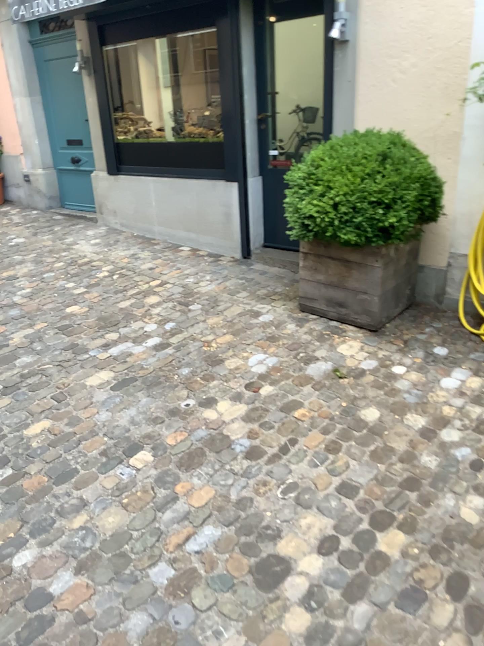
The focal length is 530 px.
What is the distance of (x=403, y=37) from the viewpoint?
3303mm

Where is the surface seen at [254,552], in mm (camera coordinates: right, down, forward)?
(46, 803, 1811)

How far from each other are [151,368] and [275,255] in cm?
206

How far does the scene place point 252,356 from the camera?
306 centimetres

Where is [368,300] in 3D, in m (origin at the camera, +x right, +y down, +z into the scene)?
(0.77, -0.09, 3.24)

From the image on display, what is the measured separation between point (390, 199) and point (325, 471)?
158 cm

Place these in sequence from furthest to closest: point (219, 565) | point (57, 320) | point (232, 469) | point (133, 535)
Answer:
point (57, 320) > point (232, 469) > point (133, 535) > point (219, 565)

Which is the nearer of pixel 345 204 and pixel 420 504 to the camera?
pixel 420 504

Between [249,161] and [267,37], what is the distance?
0.98m

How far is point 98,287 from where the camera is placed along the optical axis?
4.09 metres

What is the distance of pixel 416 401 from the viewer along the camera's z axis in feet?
8.59

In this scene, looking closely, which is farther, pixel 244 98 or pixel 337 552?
pixel 244 98

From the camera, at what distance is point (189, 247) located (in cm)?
495

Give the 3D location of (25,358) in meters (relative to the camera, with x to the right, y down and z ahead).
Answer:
(-1.25, 0.25, 3.09)

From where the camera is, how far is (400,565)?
1757mm

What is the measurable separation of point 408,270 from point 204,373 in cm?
157

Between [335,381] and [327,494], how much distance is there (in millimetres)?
834

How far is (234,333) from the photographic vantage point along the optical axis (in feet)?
10.9

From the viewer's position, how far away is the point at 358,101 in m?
3.59

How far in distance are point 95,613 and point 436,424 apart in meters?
1.63

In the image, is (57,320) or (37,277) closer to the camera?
(57,320)

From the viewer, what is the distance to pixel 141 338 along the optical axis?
10.8 feet

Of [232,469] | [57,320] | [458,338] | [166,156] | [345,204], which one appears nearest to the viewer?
[232,469]
